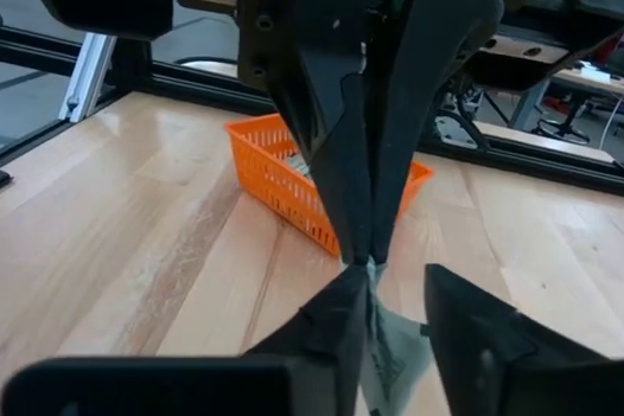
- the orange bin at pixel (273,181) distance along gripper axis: 19.7 cm.
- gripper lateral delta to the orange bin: Left: 7.6 cm.
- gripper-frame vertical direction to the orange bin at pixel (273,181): Down.
